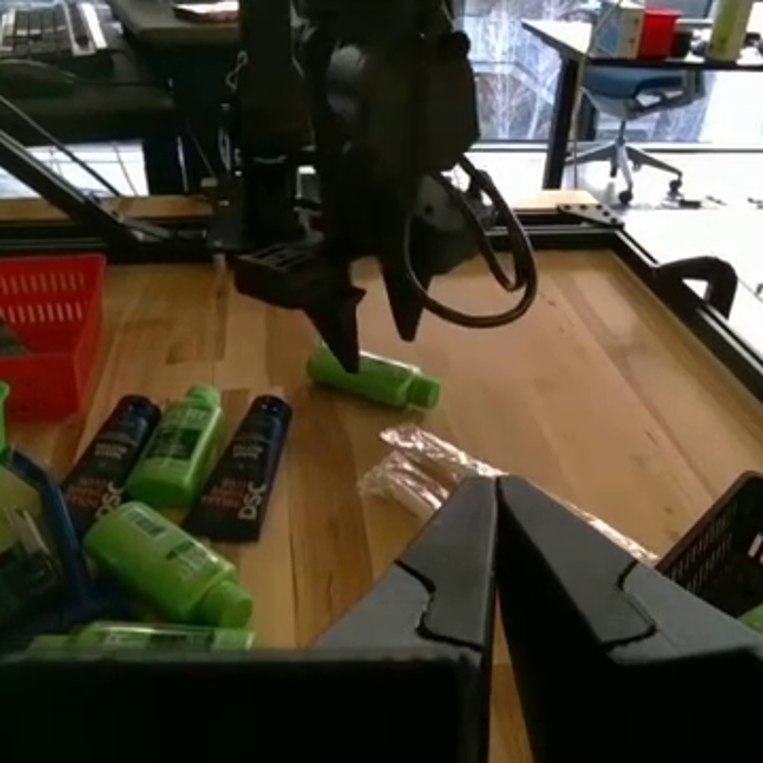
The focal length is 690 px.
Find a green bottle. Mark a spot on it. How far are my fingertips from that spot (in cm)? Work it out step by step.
Where the fingertips would meet: at (505, 497), depth ~ 10.9 cm
Green bottle: at (388, 380), depth ~ 48.9 cm
Ahead = object depth - fingertip depth = 48.9 - 10.9 = 38.0 cm
Right of the fingertips ~ -4.6 cm
Down from the fingertips ~ -1.8 cm
Distance = sqrt(ahead**2 + right**2 + down**2) = sqrt(38.0**2 + (-4.6)**2 + (-1.8)**2) = 38.3 cm
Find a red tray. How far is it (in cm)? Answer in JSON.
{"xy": [39, 289], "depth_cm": 54.0}
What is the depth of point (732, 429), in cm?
50.5
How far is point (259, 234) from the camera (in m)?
0.671
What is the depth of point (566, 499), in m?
0.434
